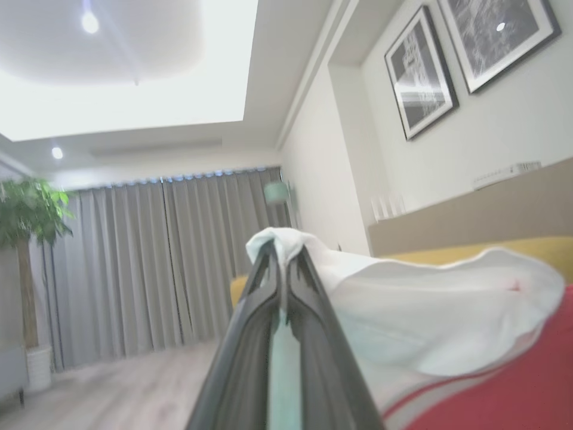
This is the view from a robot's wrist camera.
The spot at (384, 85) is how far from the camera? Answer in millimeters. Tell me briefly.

The distance between the lens and the spot at (384, 85) is 2087 millimeters.

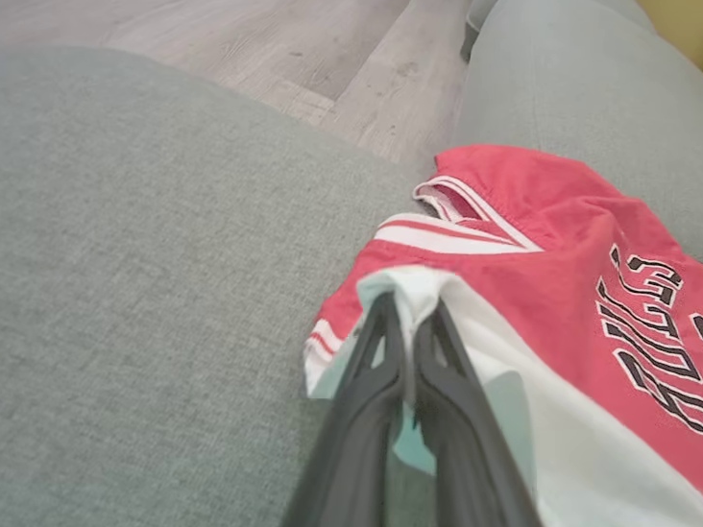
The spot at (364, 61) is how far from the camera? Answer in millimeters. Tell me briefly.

The distance between the lens and the spot at (364, 61) is 1304 millimeters.

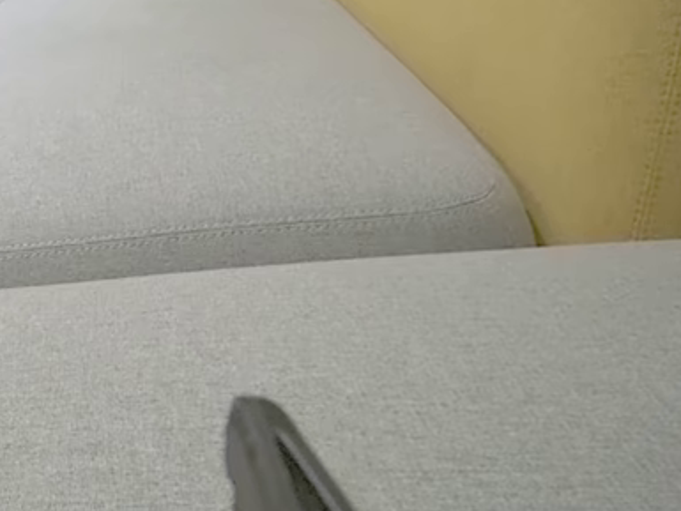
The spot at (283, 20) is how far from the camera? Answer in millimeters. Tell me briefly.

The distance between the lens and the spot at (283, 20) is 1114 millimeters.

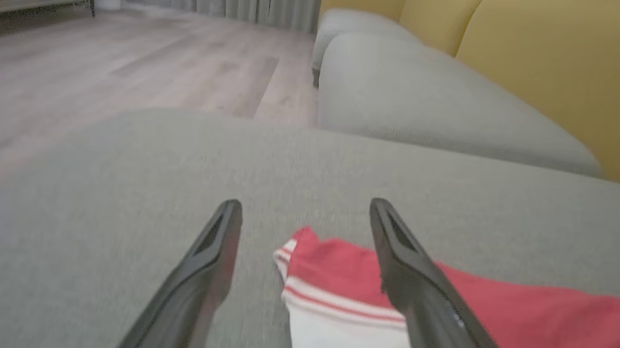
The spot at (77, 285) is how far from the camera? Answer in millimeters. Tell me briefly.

The distance between the lens and the spot at (77, 285) is 193 millimeters.

